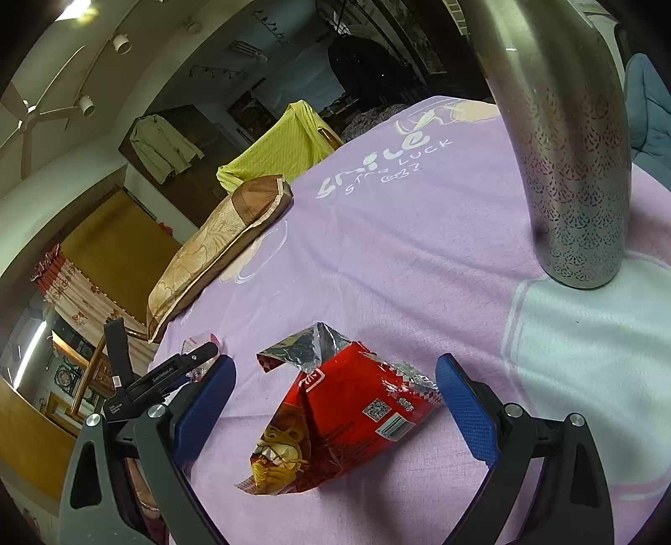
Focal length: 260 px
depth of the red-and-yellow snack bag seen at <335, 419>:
10 cm
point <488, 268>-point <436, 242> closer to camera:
point <488, 268>
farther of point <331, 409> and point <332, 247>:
point <332, 247>
